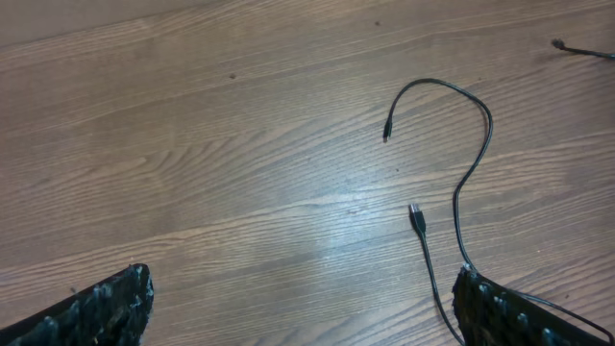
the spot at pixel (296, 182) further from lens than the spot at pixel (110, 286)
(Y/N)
Y
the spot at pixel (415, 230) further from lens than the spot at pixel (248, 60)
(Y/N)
N
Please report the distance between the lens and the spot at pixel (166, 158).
47.2 cm
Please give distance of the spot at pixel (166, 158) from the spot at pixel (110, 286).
43.1 cm
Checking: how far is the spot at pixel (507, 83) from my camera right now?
48.9 cm
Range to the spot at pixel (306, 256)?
43.1 cm
